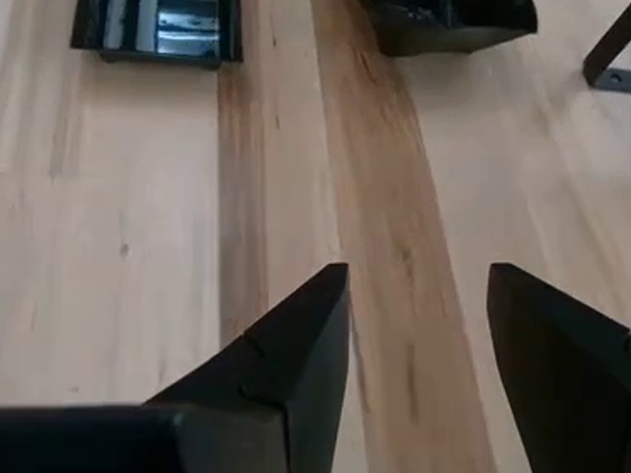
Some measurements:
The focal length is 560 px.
Distance and direction, both horizontal and vertical, from the gripper's aim to the square dish at 157,2? No need to be exact. Answer: 4 inches to the left / 2 inches up.
What's the approach-axis offset to the square dish at 157,2 from the fingertips? No need to be exact. Answer: 6 inches.
